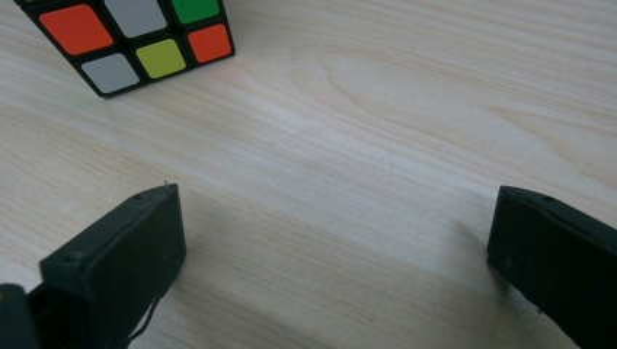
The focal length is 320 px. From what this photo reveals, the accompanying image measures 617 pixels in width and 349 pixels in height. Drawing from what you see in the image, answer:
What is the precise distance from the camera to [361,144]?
0.115m

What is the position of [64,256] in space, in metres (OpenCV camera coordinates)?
(-0.038, 0.013, 0.049)

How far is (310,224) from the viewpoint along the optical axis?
0.101m

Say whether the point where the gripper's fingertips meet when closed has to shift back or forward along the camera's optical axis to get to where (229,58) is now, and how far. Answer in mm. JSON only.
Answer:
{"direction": "forward", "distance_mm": 21}

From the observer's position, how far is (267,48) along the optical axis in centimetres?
13.6

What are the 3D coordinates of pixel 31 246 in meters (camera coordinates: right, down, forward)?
(-0.087, 0.023, 0.098)

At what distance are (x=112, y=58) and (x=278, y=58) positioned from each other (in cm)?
6.1

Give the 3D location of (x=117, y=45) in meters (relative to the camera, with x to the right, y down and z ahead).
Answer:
(-0.065, -0.044, 0.107)

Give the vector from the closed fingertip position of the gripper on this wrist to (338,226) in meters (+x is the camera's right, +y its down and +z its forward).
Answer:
(0.001, 0.010, -0.011)

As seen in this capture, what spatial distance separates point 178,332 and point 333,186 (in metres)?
0.063

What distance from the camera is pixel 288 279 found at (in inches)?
3.70

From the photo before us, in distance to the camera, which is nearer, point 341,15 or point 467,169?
point 467,169

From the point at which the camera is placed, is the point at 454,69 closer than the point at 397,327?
No

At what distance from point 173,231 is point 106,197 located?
0.156 ft

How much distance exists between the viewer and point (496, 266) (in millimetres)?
92

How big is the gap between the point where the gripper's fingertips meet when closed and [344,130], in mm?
24

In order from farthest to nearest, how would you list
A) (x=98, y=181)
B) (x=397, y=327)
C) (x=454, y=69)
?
(x=454, y=69)
(x=98, y=181)
(x=397, y=327)

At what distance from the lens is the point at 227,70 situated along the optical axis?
0.428 feet

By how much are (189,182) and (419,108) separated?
89 mm

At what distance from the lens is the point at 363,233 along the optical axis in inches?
3.94

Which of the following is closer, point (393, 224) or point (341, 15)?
point (393, 224)

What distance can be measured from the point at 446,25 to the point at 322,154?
0.089 m

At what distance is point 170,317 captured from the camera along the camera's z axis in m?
0.089

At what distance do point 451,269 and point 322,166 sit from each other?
5.2 cm

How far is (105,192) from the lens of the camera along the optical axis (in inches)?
4.20

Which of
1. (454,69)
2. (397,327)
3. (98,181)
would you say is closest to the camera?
(397,327)

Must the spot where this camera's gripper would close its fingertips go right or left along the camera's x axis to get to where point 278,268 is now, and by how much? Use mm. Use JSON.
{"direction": "left", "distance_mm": 18}
